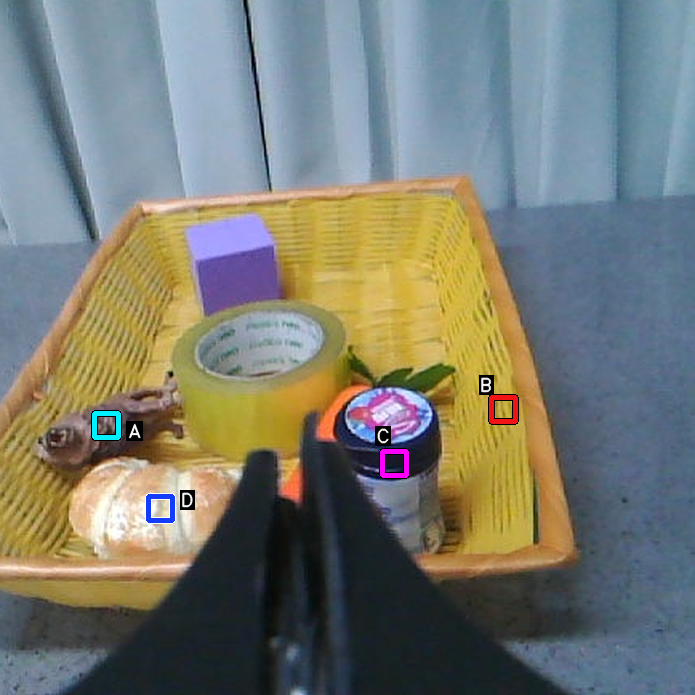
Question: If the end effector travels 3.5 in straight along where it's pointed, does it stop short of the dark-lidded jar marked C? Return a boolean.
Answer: True

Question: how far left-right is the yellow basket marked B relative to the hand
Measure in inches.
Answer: Right: 4.4 in

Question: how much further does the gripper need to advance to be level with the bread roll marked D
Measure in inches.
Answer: 8.4 in

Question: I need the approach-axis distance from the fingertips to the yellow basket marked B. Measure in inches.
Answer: 10.5 in

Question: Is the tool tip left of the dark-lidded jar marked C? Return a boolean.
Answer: True

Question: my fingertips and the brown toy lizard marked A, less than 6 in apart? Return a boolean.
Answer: False

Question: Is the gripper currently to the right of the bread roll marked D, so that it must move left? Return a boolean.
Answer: True

